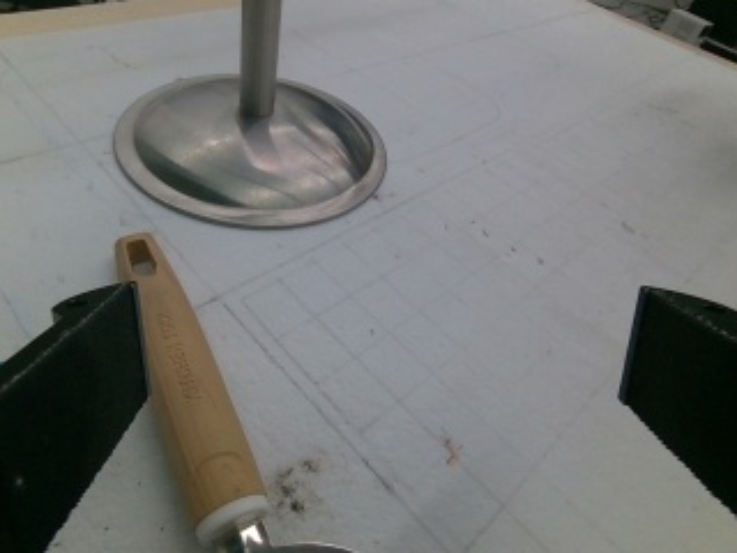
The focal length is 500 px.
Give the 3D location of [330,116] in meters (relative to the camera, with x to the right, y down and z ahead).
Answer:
(-0.024, -0.098, 0.305)

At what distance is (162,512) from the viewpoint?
14.0 centimetres

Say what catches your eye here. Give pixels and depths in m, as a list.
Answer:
- handle (194, 392): 0.147 m

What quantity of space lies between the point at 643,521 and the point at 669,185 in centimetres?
24.4

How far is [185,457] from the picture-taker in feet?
0.443

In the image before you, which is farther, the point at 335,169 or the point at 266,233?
the point at 335,169

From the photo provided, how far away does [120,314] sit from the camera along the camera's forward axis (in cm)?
8.5

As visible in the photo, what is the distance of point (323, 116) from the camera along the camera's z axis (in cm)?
30.2

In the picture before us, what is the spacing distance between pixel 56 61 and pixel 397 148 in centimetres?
21.7

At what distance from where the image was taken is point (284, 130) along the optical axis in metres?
0.278

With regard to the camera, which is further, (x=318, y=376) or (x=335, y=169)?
(x=335, y=169)

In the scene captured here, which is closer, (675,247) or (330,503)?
(330,503)

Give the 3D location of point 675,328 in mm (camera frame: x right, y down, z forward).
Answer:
(50, 8, 84)

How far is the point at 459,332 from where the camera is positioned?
212 millimetres

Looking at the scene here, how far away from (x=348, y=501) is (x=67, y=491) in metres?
0.102

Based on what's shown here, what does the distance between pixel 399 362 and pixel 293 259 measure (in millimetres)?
66

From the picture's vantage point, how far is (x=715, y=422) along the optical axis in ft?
0.252

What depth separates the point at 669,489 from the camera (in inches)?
7.22
